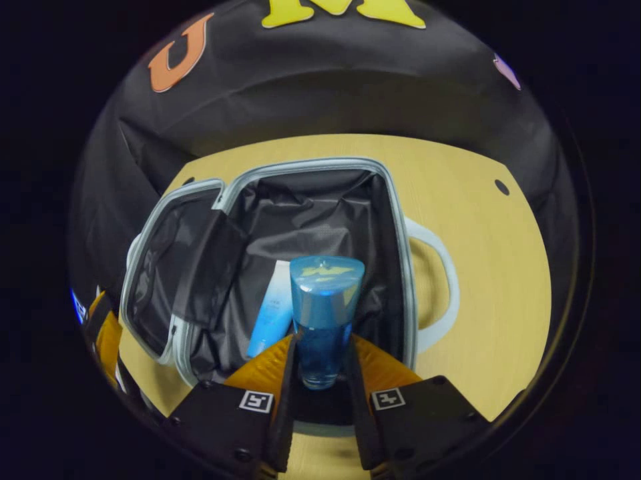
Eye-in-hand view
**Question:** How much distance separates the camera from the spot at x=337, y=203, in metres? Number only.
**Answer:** 0.312

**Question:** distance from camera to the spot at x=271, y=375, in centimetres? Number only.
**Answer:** 8.3

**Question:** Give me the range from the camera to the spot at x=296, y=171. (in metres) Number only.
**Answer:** 0.286

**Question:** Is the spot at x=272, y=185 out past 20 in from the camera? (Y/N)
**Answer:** N

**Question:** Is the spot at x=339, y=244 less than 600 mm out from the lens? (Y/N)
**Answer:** Y

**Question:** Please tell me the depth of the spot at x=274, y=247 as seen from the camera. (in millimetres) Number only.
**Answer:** 287

